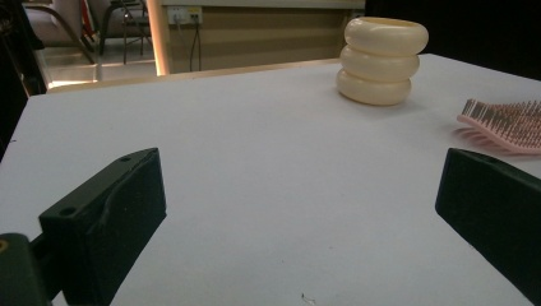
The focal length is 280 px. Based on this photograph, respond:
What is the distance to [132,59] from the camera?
9.933 ft

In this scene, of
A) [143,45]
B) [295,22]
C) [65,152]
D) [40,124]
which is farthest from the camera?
[143,45]

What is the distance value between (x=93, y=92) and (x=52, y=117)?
7.7 centimetres

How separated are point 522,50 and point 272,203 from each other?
4.267ft

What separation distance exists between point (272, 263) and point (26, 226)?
160mm

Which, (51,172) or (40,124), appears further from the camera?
(40,124)

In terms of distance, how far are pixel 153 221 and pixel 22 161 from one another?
23.4cm

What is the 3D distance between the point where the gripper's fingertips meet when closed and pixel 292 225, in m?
0.09

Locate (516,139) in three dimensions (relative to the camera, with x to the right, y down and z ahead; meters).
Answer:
(0.252, -0.014, 0.282)

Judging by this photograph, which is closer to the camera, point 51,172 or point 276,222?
point 276,222

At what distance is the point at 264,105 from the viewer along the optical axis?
362 millimetres

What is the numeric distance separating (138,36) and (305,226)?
357.1 cm

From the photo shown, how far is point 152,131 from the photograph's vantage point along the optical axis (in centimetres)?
28.8

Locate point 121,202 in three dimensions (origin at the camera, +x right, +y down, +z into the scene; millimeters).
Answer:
(-37, 12, 68)

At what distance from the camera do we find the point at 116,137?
0.28 metres

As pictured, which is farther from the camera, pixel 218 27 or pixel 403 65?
pixel 218 27

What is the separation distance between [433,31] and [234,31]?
1.02 m

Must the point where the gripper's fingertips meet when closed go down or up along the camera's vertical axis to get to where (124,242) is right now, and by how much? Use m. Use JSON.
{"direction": "down", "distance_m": 0.021}

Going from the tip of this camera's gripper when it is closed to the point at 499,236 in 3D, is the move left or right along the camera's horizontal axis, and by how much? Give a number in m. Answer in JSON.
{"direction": "right", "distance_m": 0.052}

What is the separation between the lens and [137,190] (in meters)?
0.07

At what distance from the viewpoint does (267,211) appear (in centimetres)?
20.0

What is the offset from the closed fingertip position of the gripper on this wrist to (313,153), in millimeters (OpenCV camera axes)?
(32, -1, 157)

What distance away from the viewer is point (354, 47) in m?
0.35

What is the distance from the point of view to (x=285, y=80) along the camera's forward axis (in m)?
0.45

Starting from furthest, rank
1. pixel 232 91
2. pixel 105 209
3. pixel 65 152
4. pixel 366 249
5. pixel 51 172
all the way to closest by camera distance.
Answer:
pixel 232 91 > pixel 65 152 > pixel 51 172 > pixel 366 249 > pixel 105 209

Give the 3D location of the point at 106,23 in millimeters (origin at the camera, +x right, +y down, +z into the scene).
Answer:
(-1928, -1524, 3229)

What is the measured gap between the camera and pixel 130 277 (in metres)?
0.15
